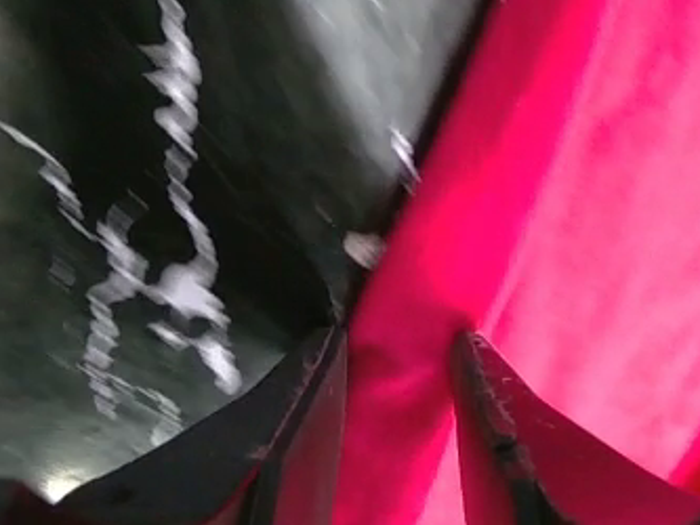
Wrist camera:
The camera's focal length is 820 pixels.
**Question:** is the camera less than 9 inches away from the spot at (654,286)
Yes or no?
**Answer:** Yes.

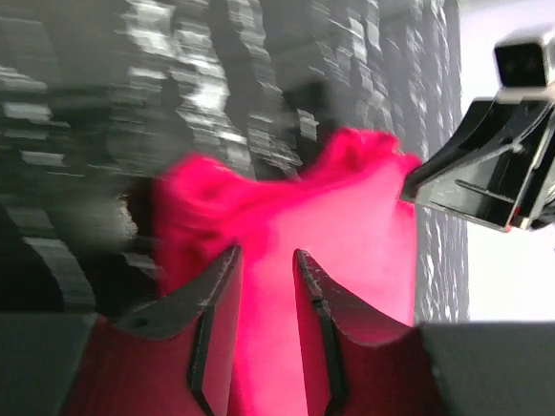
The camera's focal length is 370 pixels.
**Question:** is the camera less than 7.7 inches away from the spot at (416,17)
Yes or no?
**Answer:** No.

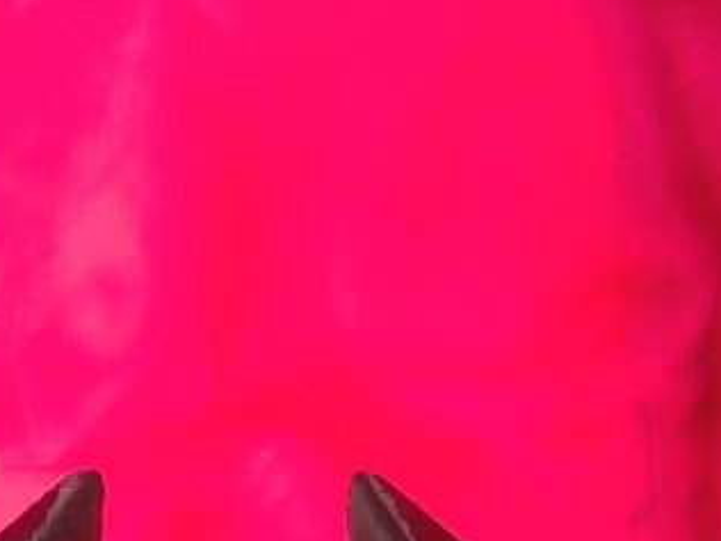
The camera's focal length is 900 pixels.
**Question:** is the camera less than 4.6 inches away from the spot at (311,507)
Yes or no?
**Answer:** No.

